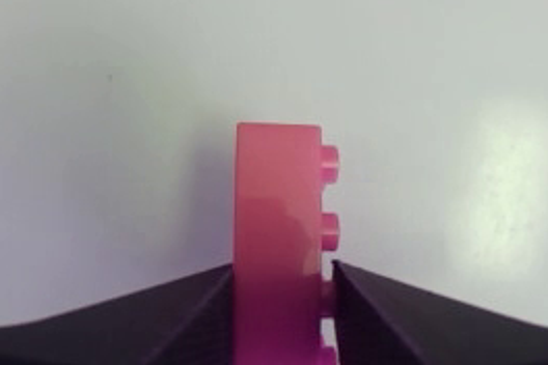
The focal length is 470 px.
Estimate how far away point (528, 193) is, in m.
0.145
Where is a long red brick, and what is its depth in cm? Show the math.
Pixel: (277, 249)
Edges: (233, 265), (322, 265)
Apparent span = 322 - 233 = 89 px
True span ≈ 2.3 cm
Distance from the camera = focal length × true span / apparent span = 470 × 2.3 / 89 = 12.1 cm
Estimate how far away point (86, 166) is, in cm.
15.1
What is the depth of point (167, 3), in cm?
15.3
